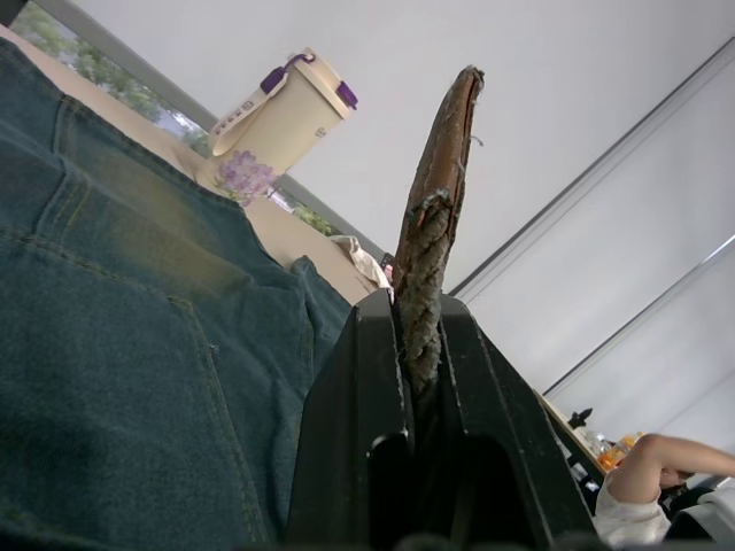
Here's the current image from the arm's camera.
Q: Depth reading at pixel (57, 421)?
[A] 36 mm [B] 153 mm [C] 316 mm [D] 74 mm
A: B
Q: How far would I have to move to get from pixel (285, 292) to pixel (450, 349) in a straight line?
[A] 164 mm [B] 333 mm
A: B
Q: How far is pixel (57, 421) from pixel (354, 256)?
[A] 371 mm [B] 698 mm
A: B
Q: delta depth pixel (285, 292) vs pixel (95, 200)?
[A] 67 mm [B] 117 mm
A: B
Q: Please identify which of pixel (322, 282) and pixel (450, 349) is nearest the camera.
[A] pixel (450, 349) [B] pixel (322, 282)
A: A
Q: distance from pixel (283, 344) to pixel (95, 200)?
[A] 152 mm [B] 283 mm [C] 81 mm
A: A
